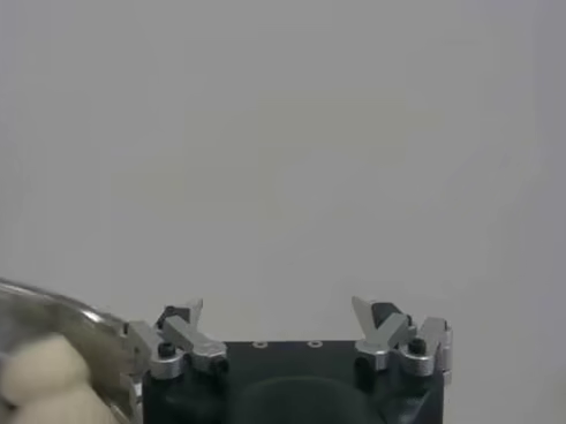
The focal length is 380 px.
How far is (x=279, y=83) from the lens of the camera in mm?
625

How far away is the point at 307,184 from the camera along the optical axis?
580 mm

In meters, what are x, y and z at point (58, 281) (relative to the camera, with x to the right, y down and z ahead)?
(-0.421, 0.130, 0.689)

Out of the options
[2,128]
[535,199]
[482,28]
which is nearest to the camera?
[535,199]

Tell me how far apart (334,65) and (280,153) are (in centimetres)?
16.1

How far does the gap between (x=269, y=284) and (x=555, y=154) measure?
406 mm

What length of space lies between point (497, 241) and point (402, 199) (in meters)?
0.124

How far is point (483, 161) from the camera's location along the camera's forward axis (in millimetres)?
513

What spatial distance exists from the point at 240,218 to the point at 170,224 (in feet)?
0.426

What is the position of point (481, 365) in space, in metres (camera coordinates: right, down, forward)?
(0.236, 0.183, 0.463)

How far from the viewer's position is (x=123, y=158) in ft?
2.285

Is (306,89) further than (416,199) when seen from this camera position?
Yes

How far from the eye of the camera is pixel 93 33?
782mm

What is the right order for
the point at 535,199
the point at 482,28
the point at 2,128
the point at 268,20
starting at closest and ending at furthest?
the point at 535,199 → the point at 482,28 → the point at 268,20 → the point at 2,128

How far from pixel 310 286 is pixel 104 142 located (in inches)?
19.07

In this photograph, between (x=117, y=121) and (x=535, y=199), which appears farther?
(x=117, y=121)

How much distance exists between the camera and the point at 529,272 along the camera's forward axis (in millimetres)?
472

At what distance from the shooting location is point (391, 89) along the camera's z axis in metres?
0.568

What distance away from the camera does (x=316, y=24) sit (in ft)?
2.039

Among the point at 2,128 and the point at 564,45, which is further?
the point at 2,128

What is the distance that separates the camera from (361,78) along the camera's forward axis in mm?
584

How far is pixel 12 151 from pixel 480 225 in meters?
0.897

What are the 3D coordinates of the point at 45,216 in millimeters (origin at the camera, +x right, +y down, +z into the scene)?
(-470, 8, 728)
